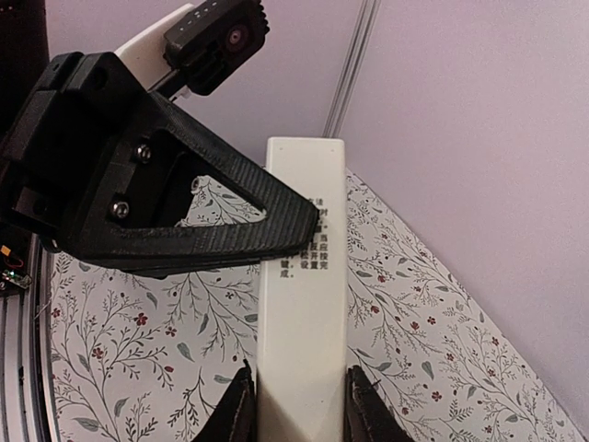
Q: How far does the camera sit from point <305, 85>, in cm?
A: About 73.3 cm.
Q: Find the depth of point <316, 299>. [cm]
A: About 9.3 cm.
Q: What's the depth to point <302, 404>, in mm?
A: About 84 mm.
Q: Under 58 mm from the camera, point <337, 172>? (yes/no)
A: No.
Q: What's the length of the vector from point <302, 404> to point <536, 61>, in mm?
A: About 599 mm.
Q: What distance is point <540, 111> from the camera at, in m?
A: About 0.397 m.
